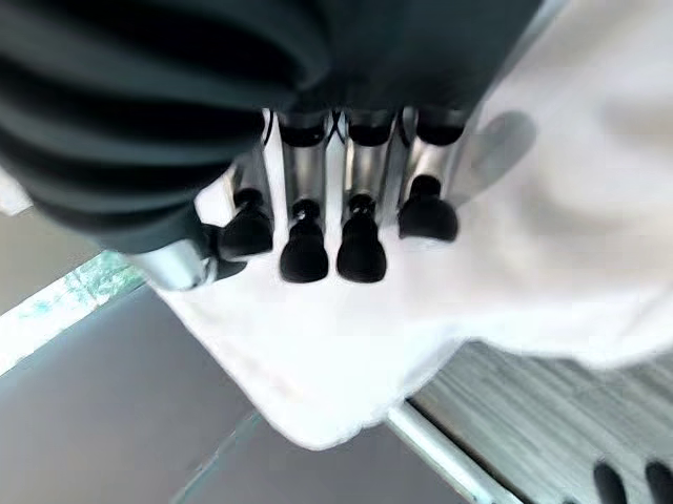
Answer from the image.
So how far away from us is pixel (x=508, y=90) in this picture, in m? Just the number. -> 0.13
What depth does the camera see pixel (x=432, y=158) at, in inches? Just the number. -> 4
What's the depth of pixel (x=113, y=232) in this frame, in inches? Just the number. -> 3
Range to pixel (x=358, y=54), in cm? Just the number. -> 7
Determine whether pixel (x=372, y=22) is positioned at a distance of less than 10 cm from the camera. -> Yep
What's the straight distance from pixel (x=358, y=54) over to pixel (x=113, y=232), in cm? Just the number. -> 6
